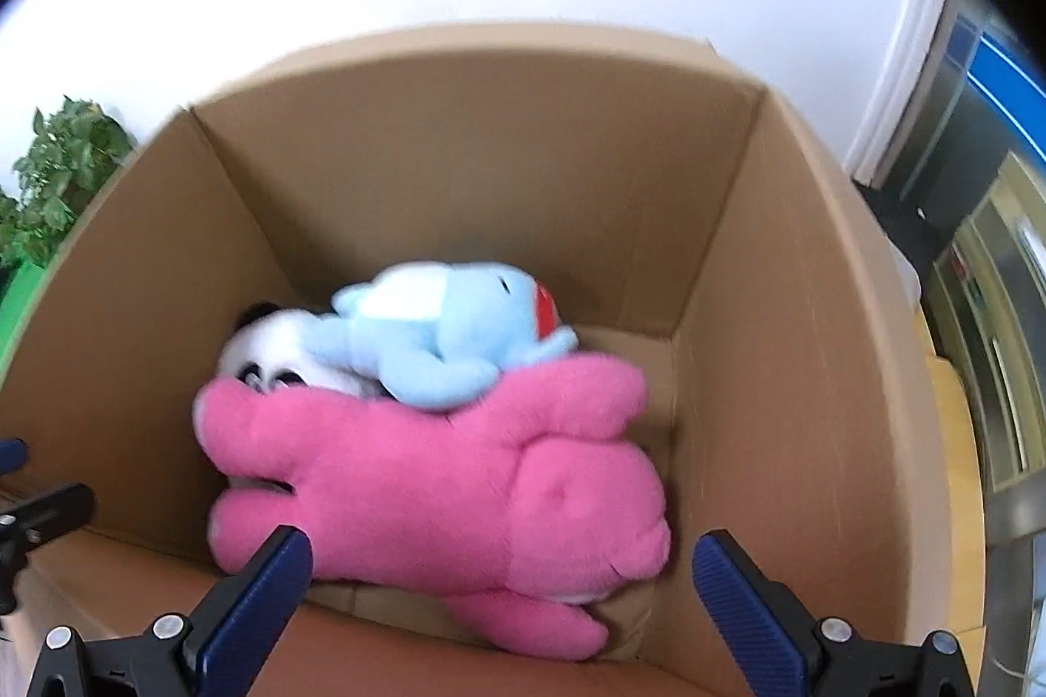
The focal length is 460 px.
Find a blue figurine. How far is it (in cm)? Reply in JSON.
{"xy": [433, 331], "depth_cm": 34.7}
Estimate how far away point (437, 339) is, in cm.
34.5
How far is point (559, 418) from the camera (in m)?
0.314
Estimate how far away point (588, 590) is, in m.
0.302
